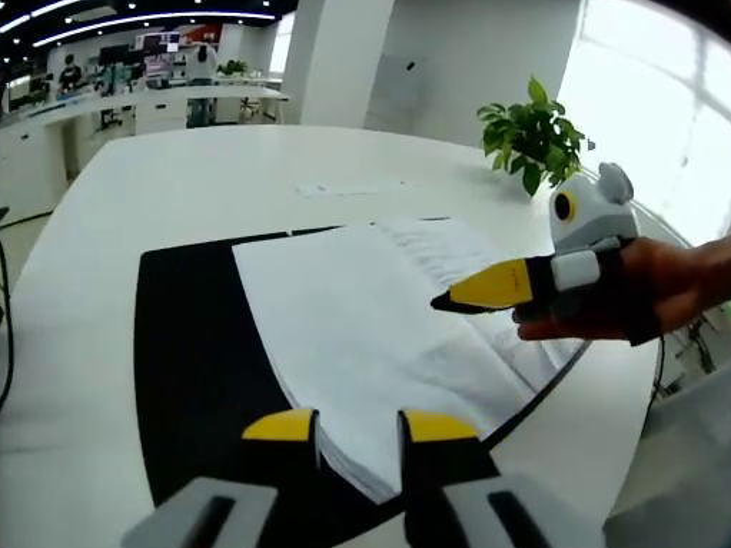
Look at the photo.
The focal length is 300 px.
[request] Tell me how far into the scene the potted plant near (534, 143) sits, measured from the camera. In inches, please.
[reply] 29.0 in or so.
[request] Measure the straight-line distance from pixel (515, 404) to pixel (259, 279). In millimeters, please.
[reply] ~266 mm
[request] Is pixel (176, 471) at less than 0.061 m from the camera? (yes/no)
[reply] No
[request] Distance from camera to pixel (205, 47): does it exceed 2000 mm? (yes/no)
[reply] Yes
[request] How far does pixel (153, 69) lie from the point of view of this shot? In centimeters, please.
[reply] Its depth is about 292.5 cm.
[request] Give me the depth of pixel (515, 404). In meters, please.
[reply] About 0.217 m.
